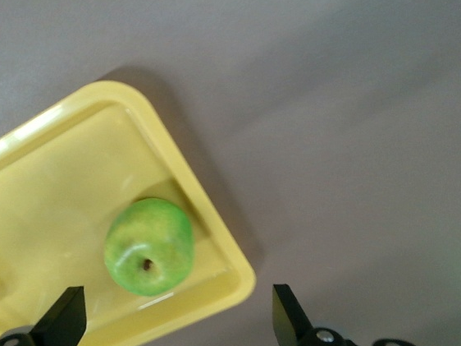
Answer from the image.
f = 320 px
Input: If x were measured leftward from the right edge, which of the apple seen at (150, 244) and the image centre would have the higher x, the centre or the object?
Output: the object
Input: Would the centre of the photo get closer to the tray seen at (28, 209) if the tray seen at (28, 209) were nudged slightly leftward?
Output: no
